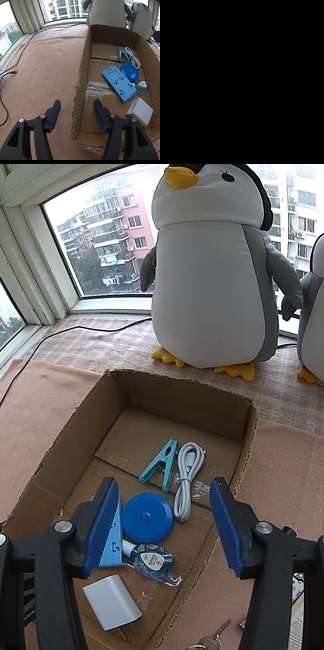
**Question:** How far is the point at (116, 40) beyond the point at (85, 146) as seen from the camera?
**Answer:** 141 mm.

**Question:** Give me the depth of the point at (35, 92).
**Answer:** Looks like 159 mm.

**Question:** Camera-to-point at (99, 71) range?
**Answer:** Roughly 172 mm.

